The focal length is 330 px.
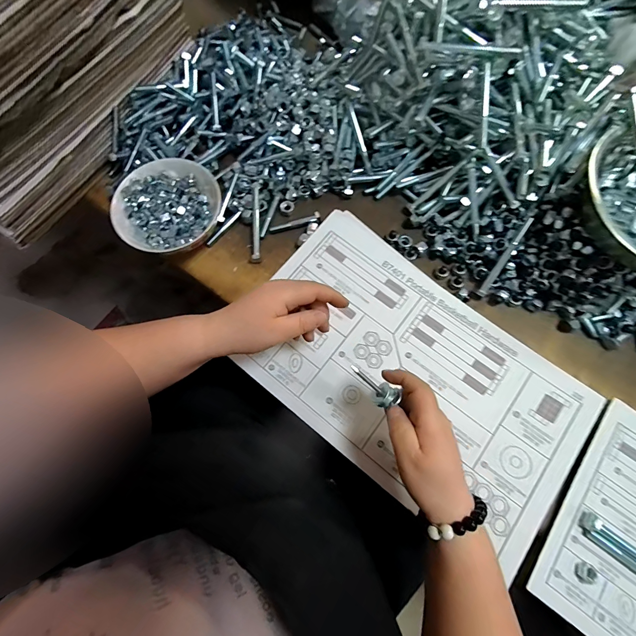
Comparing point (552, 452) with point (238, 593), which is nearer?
point (238, 593)

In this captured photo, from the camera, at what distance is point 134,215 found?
415 mm

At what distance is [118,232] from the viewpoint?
1.323 ft

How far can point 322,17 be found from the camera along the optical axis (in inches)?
21.83

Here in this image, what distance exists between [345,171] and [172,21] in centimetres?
33.4

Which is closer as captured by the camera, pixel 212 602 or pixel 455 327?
pixel 212 602

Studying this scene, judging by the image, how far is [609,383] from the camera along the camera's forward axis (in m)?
0.394

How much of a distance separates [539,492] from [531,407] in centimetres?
8.4

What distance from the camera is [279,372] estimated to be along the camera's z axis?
0.374m

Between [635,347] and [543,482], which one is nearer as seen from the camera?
[543,482]

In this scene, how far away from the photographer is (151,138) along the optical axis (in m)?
0.462

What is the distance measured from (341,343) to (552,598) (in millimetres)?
323

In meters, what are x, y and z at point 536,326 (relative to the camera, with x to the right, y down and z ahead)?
(0.278, 0.010, 0.418)

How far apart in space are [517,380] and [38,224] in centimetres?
63.9

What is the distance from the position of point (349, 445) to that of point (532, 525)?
0.189m

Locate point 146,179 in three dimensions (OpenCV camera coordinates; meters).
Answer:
(-0.225, -0.181, 0.429)

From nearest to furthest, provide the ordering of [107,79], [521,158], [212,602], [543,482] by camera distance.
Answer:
1. [212,602]
2. [543,482]
3. [521,158]
4. [107,79]

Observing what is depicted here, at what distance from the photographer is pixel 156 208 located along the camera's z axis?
422mm

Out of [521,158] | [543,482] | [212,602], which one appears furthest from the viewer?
[521,158]

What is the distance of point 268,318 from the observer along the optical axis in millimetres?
283

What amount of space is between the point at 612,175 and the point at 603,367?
0.224m

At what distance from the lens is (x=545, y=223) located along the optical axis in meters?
0.394

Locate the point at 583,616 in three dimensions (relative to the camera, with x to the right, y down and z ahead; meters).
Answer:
(0.256, 0.288, 0.316)
